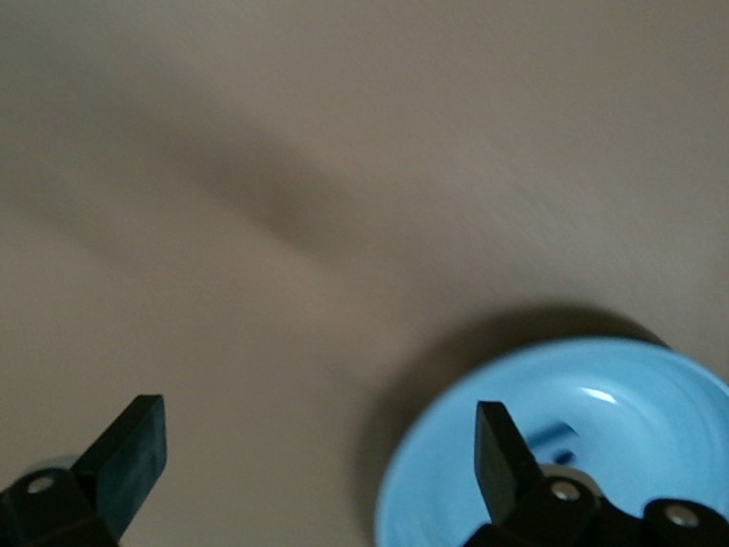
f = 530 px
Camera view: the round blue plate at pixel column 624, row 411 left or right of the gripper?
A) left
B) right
B
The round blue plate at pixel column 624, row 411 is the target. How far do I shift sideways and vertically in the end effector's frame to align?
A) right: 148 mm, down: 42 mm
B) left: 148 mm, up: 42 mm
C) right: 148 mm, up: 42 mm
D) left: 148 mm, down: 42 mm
A
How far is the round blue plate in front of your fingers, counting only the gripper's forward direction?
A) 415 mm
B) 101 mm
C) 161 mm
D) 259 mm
B
